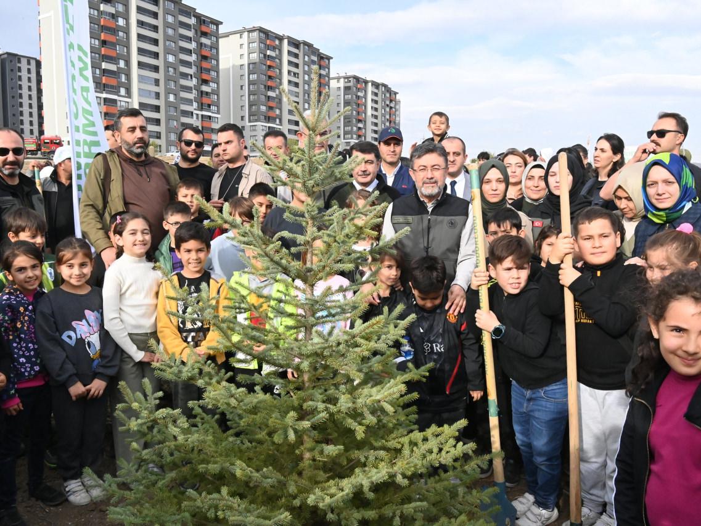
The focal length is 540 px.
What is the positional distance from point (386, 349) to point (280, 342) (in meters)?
0.48

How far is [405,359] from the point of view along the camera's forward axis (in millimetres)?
4551

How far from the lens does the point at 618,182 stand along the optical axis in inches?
193

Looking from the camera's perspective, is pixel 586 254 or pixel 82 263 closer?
pixel 586 254

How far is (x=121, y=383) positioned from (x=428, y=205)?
133 inches

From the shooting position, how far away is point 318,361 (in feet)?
7.87

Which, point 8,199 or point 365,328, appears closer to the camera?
point 365,328

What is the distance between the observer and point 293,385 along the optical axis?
249cm

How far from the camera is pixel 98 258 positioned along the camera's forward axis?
565cm

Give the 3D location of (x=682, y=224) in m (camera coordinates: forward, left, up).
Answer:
(4.01, -2.46, 0.28)

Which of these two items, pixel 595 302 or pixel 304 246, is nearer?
pixel 304 246

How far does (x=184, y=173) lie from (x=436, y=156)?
3893 millimetres

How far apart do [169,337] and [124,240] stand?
1.00 metres

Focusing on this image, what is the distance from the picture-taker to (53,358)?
454 cm

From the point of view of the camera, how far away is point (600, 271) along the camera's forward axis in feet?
12.7

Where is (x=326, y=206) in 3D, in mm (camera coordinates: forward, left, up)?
(6440, 284, 665)

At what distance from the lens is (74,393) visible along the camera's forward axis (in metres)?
4.59

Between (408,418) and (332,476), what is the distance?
1.61ft

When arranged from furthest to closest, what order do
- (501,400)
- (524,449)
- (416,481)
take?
(501,400), (524,449), (416,481)

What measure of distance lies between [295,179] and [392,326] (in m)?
0.78

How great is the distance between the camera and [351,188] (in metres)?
6.41

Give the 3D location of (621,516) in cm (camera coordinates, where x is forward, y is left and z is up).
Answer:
(266, -134, -125)

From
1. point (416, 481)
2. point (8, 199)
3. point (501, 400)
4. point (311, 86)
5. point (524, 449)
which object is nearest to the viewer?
point (311, 86)
